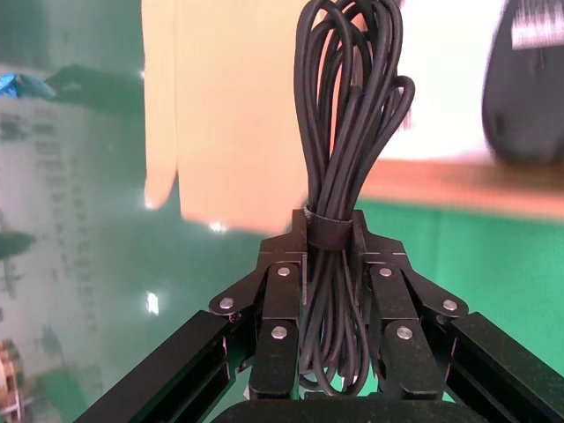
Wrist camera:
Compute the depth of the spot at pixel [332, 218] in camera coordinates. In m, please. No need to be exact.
about 0.15 m
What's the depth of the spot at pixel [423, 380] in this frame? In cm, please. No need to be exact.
about 8 cm
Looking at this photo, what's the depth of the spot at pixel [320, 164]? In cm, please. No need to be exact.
about 15 cm
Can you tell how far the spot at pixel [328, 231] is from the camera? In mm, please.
about 152 mm
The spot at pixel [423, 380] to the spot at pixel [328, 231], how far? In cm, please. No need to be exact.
about 8 cm
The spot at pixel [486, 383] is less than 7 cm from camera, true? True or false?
false
